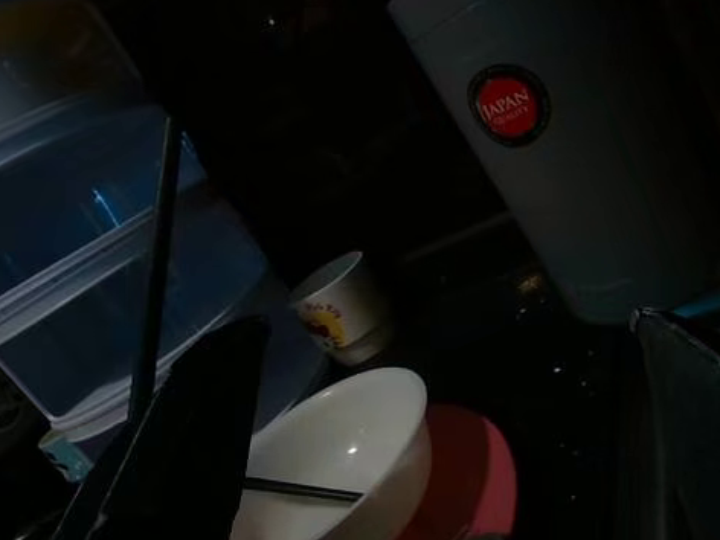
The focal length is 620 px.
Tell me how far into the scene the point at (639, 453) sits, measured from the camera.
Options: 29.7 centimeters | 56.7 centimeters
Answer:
29.7 centimeters
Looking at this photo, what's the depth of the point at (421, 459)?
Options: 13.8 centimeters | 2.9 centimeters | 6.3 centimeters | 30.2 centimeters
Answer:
30.2 centimeters
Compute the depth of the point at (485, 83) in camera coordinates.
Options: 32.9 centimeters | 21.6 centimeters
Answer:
32.9 centimeters
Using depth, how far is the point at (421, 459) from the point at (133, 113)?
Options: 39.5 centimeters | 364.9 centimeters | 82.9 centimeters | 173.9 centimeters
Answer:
39.5 centimeters
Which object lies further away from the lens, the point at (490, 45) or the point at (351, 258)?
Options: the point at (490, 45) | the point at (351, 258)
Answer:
the point at (351, 258)
